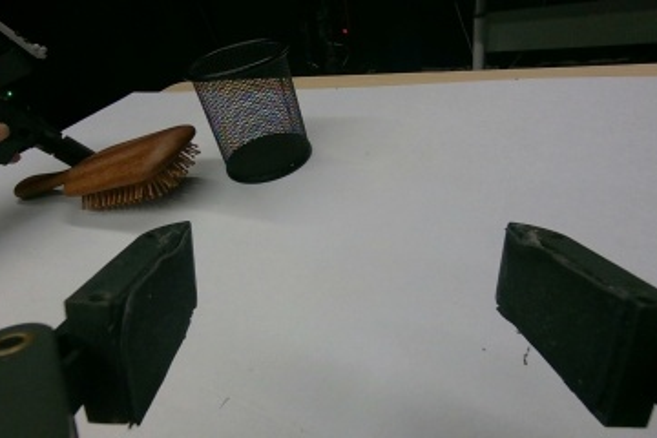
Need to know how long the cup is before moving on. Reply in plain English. That's around 12.6 centimetres.
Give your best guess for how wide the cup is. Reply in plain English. 7.5 centimetres, roughly.
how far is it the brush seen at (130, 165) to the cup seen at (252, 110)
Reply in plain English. Roughly 12.1 centimetres.
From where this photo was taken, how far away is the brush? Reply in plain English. The camera is 34.1 centimetres from the brush.
